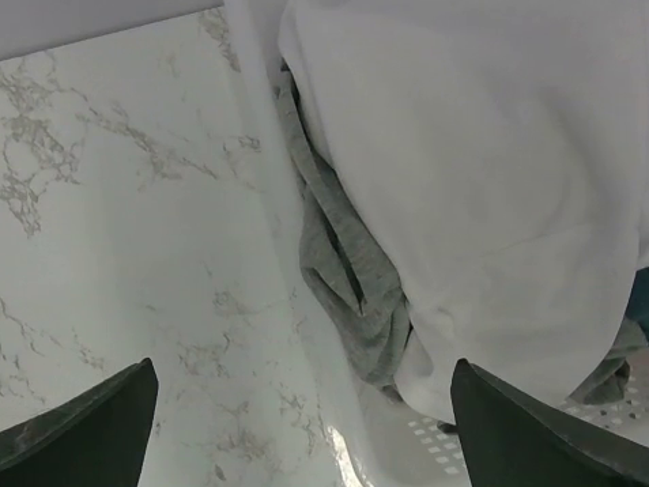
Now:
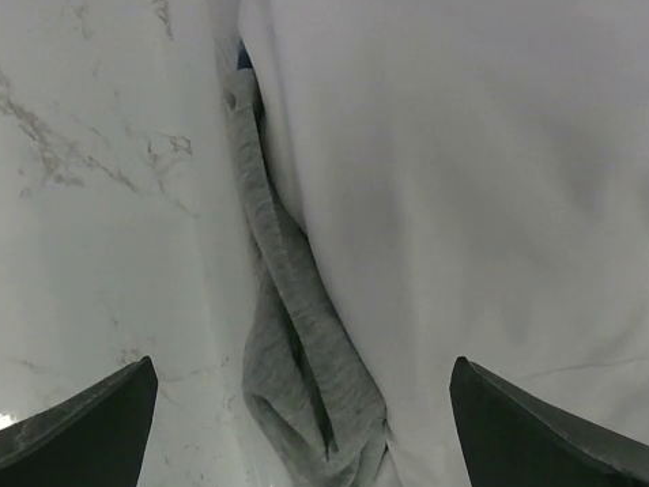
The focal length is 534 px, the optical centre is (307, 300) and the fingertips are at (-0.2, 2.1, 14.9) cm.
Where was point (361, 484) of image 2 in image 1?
[394, 353]
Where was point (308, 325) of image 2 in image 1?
[338, 219]
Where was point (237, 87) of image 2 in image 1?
[280, 81]
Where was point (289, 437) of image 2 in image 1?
[334, 300]
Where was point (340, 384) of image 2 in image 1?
[363, 256]
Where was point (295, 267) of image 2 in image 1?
[328, 186]
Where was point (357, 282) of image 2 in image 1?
[368, 189]
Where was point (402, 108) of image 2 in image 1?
[383, 74]
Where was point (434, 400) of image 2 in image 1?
[434, 274]
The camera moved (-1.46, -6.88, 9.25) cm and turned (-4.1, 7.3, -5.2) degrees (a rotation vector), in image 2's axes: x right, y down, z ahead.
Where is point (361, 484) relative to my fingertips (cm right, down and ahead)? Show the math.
Match in image 1: (394, 353)
Lens distortion: small
Corrected for the turn = (394, 353) rotated by (4.1, -7.3, 5.2) degrees = (322, 319)
Shift in y = 319 - 484 = -165 px
Pixels from centre = 319 - 300 = 19 px
Depth = (focal length * move down - pixels from centre * move ahead) / shift = (534 * (-6.88) - 19 * 9.25) / (-165) = (-3673.92 - 175.75) / (-165) = -3849.67 / (-165) = 23.3 cm
Right of the camera = (x - centre x) * depth / focal length = (361 - 307) * 23.3 / 534 = 2.4 cm
Down from the camera = (y - centre y) * depth / focal length = (484 - 300) * 23.3 / 534 = 8.0 cm
From the fingertips = (right, down, depth) - fingertips = (2.4, 8.0, 23.3) - (-0.2, 2.1, 14.9) = (2.6, 5.9, 8.4) cm
Would closing now pinch that exact spot? no
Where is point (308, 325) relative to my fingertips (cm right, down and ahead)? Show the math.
Match in image 1: (338, 219)
Lens distortion: small
Corrected for the turn = (338, 219) rotated by (4.1, -7.3, 5.2) degrees = (279, 180)
Shift in y = 180 - 325 = -145 px
Pixels from centre = 180 - 300 = -120 px
Depth = (focal length * move down - pixels from centre * move ahead) / shift = (534 * (-6.88) - (-120) * 9.25) / (-145) = (-3673.92 - (-1110)) / (-145) = -2563.92 / (-145) = 17.7 cm
Right of the camera = (x - centre x) * depth / focal length = (308 - 307) * 17.7 / 534 = 0.0 cm
Down from the camera = (y - centre y) * depth / focal length = (325 - 300) * 17.7 / 534 = 0.8 cm
From the fingertips = (right, down, depth) - fingertips = (0.0, 0.8, 17.7) - (-0.2, 2.1, 14.9) = (0.2, -1.3, 2.8) cm
Would closing now pinch that exact spot? no
